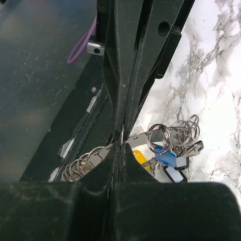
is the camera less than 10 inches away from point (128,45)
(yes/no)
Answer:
Yes
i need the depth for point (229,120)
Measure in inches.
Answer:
12.5 inches
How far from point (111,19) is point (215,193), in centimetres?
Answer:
14.7 centimetres
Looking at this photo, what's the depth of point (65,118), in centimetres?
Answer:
39.0 centimetres
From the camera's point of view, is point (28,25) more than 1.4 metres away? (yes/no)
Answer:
No
